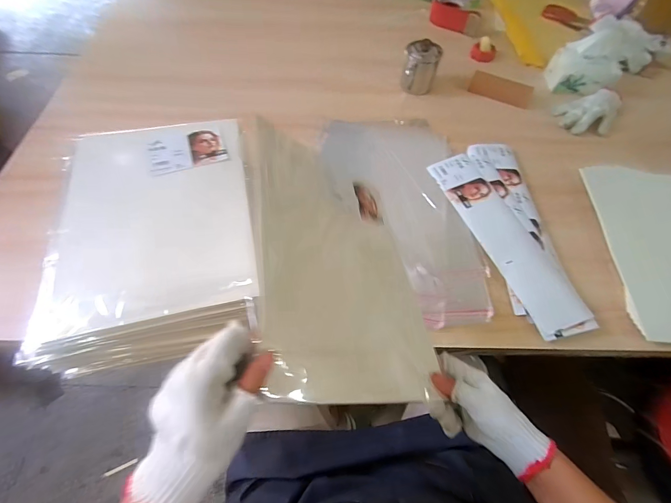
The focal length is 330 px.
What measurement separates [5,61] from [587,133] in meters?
2.91

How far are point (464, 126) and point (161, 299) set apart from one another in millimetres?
823

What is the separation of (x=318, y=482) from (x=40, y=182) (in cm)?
85.1

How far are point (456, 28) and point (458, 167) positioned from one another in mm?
567

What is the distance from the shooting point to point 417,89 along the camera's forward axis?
82.4 centimetres

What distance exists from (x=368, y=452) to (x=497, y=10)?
1196 millimetres

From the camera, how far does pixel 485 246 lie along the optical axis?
0.61 meters

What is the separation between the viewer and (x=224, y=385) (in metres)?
0.25

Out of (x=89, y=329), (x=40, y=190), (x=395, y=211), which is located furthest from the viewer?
(x=40, y=190)

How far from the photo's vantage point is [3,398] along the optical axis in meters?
1.20

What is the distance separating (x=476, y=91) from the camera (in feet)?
2.69

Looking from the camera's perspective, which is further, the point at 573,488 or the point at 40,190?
the point at 40,190

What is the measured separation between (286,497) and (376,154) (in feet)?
2.03

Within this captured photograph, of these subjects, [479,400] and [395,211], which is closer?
[479,400]

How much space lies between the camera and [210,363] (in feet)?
0.80

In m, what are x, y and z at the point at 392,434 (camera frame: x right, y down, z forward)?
(0.089, 0.289, 0.518)

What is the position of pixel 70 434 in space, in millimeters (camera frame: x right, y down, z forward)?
(-933, 646, 1157)

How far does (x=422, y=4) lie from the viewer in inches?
40.81

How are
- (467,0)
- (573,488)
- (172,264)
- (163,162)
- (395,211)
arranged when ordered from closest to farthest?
(573,488)
(172,264)
(163,162)
(395,211)
(467,0)

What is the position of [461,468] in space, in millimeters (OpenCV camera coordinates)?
(187, 323, 489)

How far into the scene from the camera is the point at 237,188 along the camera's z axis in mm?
509

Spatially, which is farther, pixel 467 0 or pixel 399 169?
pixel 467 0

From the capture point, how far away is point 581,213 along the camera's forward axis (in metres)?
0.65
